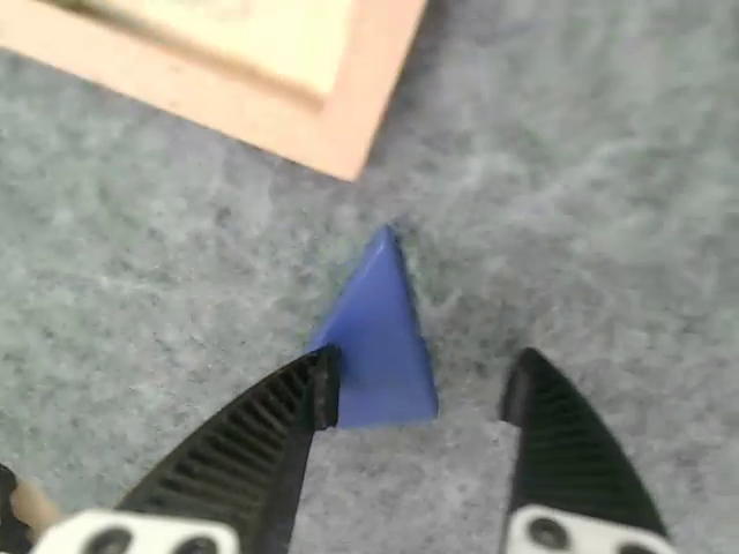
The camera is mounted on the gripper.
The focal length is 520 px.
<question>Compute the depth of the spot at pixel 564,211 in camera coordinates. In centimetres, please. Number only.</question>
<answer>10.6</answer>
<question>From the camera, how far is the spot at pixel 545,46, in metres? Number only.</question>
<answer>0.092</answer>
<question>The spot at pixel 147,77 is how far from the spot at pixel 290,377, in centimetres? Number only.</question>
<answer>6.3</answer>
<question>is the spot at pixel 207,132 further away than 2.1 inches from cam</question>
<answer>Yep</answer>
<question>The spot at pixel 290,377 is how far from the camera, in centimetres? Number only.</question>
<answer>11.0</answer>
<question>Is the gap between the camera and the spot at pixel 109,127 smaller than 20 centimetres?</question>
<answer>Yep</answer>
